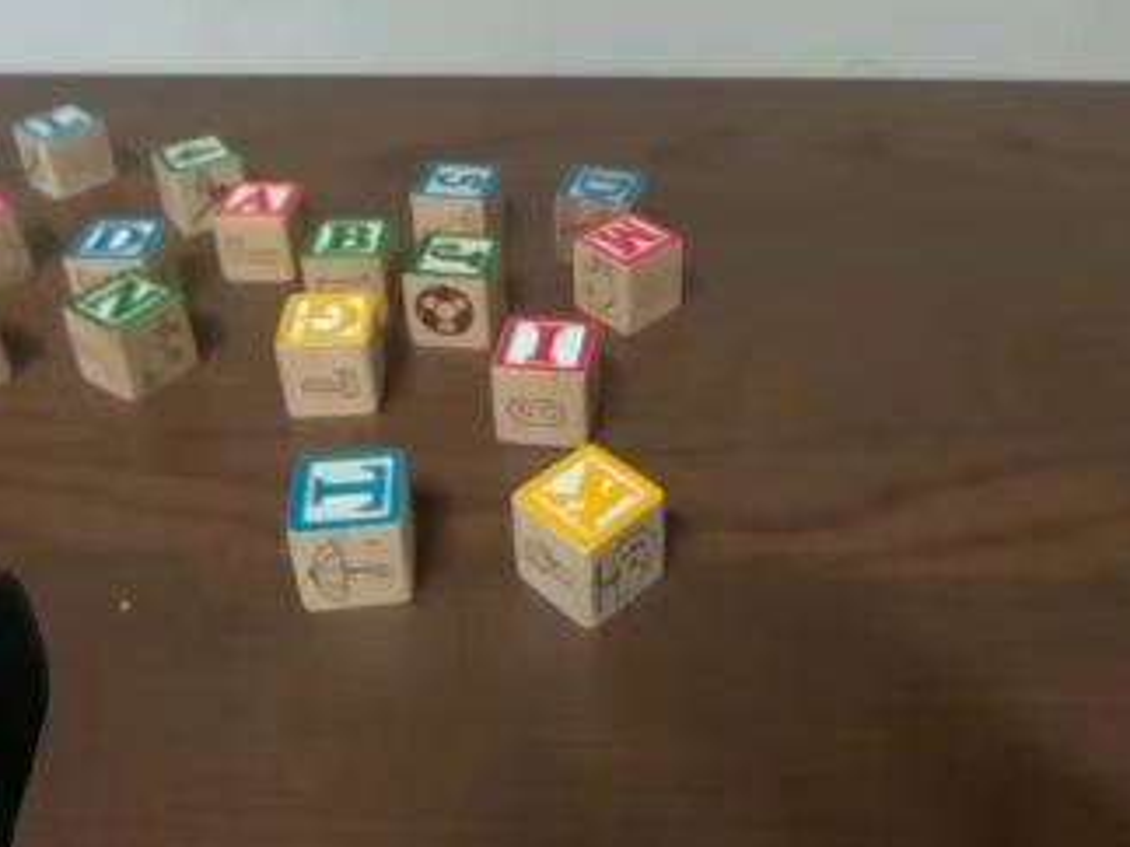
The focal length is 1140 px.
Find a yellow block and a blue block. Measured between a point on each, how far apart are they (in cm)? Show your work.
Yellow block: at (592, 505), depth ≈ 30.1 cm
Blue block: at (351, 502), depth ≈ 30.4 cm
Gap in the image plane ≈ 6.5 cm
Depth gap = 30.4 − 30.1 = 0.3 cm
Total distance = √(gap in the image plane² + depth gap²) = √(6.5² + 0.3²) = 6.5 cm
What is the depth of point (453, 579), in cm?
32.0
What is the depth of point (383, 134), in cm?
56.6
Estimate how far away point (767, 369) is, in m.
0.401
